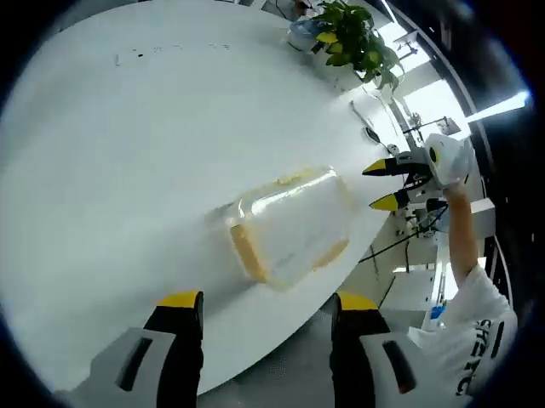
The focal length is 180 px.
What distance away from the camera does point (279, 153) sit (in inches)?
11.95

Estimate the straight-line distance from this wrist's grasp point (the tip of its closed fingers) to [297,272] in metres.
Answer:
0.070

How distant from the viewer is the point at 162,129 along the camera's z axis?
0.650 ft

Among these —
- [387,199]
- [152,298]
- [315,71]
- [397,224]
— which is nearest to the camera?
[152,298]

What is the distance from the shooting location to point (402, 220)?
9.314 feet

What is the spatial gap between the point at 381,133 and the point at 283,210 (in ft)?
2.845

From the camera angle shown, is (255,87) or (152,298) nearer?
(152,298)

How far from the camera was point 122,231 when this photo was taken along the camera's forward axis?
153 mm

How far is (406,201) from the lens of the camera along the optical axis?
8.93 inches

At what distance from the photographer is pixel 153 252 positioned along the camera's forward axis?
0.171 meters

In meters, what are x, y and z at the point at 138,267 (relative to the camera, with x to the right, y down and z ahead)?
(-0.150, 0.064, 0.156)

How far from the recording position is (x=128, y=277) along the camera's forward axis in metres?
0.146

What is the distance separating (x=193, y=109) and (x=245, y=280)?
0.265 metres

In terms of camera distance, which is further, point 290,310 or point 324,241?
point 290,310

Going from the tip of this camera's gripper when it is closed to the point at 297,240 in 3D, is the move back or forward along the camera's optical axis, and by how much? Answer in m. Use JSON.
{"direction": "forward", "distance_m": 0.065}

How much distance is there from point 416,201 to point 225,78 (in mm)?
405

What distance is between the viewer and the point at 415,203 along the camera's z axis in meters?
0.216

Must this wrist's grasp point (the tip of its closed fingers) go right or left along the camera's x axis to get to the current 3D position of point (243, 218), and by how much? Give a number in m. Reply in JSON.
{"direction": "left", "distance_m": 0.023}

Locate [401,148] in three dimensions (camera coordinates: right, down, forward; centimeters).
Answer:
(93.6, -44.8, 98.2)

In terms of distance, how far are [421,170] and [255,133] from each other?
0.980 ft

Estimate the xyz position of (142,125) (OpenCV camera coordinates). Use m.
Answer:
(-0.178, -0.119, 0.182)

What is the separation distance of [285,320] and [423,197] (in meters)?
0.294

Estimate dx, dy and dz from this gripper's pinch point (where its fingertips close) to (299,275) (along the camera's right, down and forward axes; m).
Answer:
(0.034, 0.021, 0.062)

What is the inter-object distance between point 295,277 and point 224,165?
173mm

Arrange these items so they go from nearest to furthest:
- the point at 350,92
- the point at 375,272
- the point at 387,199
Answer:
1. the point at 387,199
2. the point at 350,92
3. the point at 375,272

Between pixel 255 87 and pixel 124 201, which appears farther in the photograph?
pixel 255 87

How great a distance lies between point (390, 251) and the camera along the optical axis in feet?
7.704
